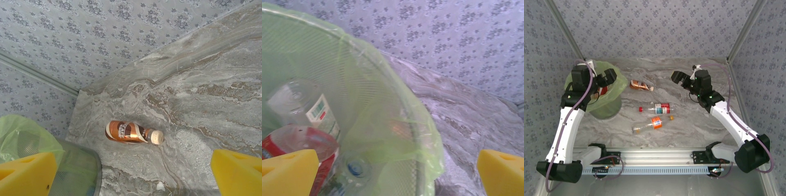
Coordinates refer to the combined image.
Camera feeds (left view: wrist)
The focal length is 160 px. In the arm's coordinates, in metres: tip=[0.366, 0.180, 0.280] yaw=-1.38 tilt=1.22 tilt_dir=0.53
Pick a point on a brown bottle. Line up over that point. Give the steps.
Brown bottle: at (131, 132)
Where the gripper would land: (246, 193)
Offset right in the image: about -0.189 m
Offset up in the image: about 0.145 m
Image right, in the arm's axes = (cos(yaw), sin(yaw)) = (cos(-1.38), sin(-1.38)) = (0.190, -0.982)
Image up, in the arm's axes = (-sin(yaw), cos(yaw)) = (0.982, 0.190)
Move = offset right * image right + offset up * image up = -0.189 * (0.190, -0.982) + 0.145 * (0.982, 0.190) = (0.106, 0.213) m
Target = tip + move = (0.366, 0.180) + (0.106, 0.213) = (0.472, 0.393) m
Length of the move = sqrt(0.106^2 + 0.213^2) = 0.238 m
Lined up before the move (within 0.02 m)? 0.238 >= 0.02, so no
